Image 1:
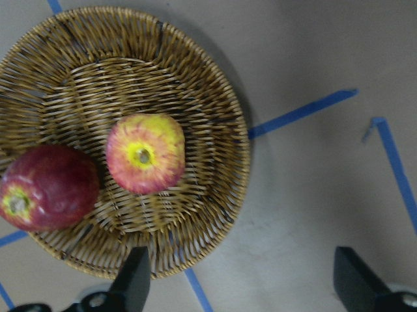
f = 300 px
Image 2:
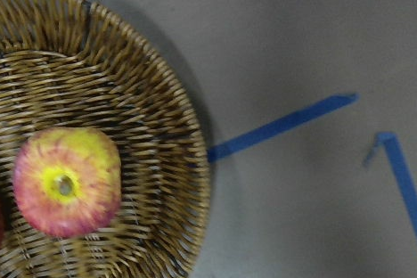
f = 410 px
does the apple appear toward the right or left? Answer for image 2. left
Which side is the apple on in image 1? left
